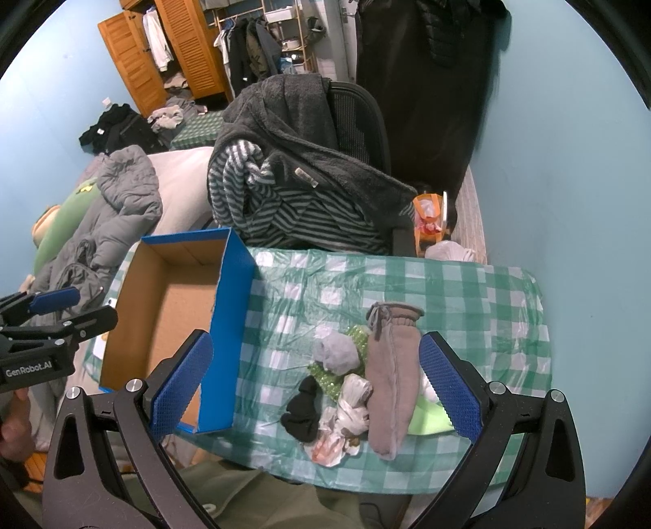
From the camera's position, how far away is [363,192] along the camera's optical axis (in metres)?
0.514

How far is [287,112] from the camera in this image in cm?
50.8

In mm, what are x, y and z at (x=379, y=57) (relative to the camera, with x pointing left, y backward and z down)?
(-226, -640, -726)

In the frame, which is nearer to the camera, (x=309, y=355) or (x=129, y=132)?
(x=309, y=355)

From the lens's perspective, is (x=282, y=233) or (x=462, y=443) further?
(x=282, y=233)

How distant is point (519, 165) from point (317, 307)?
25.42 inches

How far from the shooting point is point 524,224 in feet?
1.517

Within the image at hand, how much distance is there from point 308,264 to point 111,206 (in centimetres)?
123.7

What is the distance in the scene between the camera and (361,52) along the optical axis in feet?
2.125

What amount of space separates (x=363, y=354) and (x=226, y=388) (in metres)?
0.211

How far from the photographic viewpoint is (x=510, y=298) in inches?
13.77

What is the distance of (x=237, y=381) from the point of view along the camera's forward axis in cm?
36.4

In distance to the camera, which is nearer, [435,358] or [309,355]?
[435,358]

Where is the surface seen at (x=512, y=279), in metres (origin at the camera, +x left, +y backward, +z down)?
(-0.370, -0.365, 0.031)

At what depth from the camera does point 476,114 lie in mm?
697

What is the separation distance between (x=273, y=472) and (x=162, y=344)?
0.315m

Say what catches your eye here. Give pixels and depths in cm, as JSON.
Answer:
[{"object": "light green cloth", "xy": [427, 419], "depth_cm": 27.6}, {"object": "white crumpled bag", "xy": [350, 407], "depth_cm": 29.0}, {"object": "black sock", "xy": [303, 411], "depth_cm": 30.1}, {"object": "grey balled sock", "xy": [338, 354], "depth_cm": 31.6}, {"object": "grey-brown mitten", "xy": [391, 379], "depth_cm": 26.8}]

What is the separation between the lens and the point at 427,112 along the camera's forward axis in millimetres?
771
